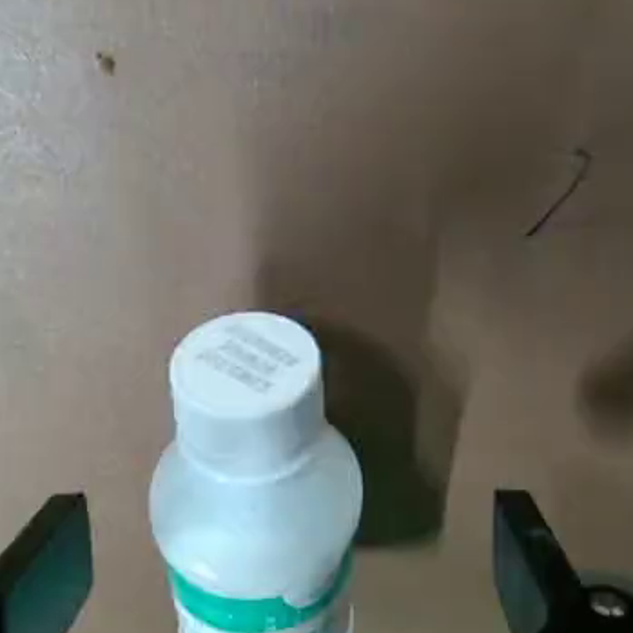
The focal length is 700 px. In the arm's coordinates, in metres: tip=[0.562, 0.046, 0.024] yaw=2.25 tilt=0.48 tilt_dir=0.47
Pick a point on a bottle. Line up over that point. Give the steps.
Bottle: at (253, 525)
Spot straight below the gripper: (297, 499)
Gap right in the picture ≈ -0.006 m
Gap up in the picture ≈ 0.014 m (as if seen from straight overhead; perspective puts the point's pixel below the landing spot)
Picture right, in the arm's axes = (cos(yaw), sin(yaw)) = (cos(2.25), sin(2.25)) = (-0.628, 0.778)
Picture up, in the arm's axes = (-sin(yaw), cos(yaw)) = (-0.778, -0.628)
Move = gap right × picture right + gap up × picture up = -0.006 × (-0.628, 0.778) + 0.014 × (-0.778, -0.628) = (-0.007, -0.013) m
Goal = tip + move = (0.562, 0.046) + (-0.007, -0.013) = (0.555, 0.033) m
Distance to move = √((-0.007)² + (-0.013)²) = 0.015 m
Lined up already (within 0.02 m)? 0.015 < 0.02, so yes
